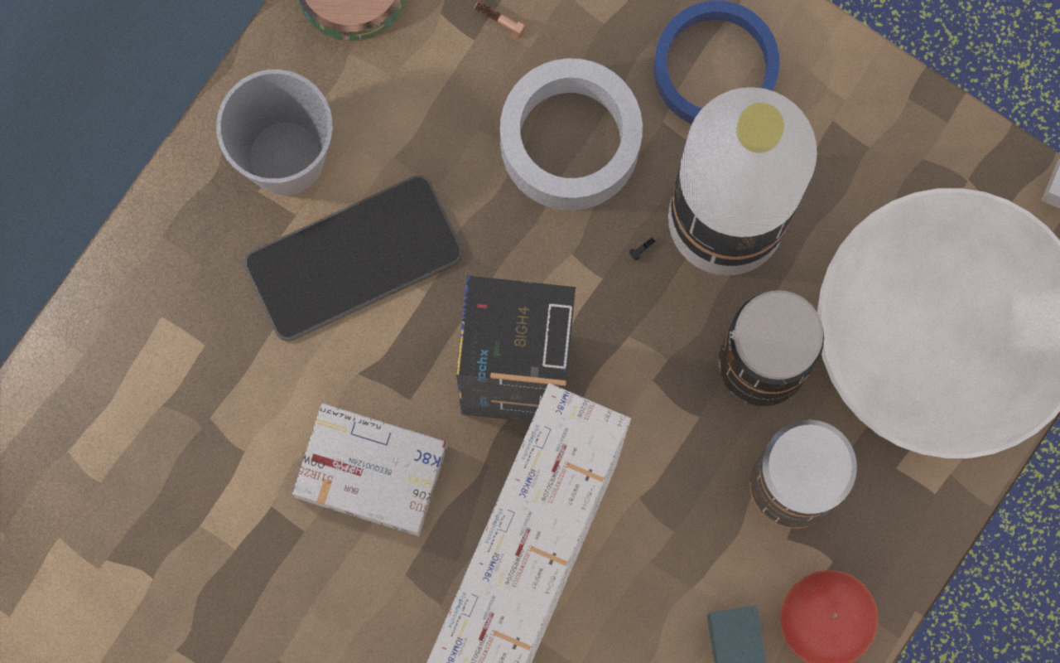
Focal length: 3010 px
Say how far the spot at pixel (x=790, y=520) is from the cup at (x=276, y=130).
A: 0.5 m
B: 1.0 m
A
Quick check: how far is the bowl at (x=946, y=322) from the spot at pixel (x=800, y=331), in m? Roughly is fine.
0.2 m.
Depth estimate for the bowl at (x=946, y=322), please.
A: 5.4 m
B: 3.5 m
C: 8.4 m
D: 2.2 m
D
Could you estimate how far the bottle at (x=740, y=180) is from the camera?
A: 4.0 m
B: 2.8 m
C: 5.7 m
D: 2.0 m
D
Estimate the camera's range to the cup at (x=276, y=130).
A: 2.3 m
B: 3.6 m
A
How far is the spot at pixel (x=411, y=456) from the spot at pixel (x=396, y=152)?
A: 0.1 m
B: 0.2 m
B
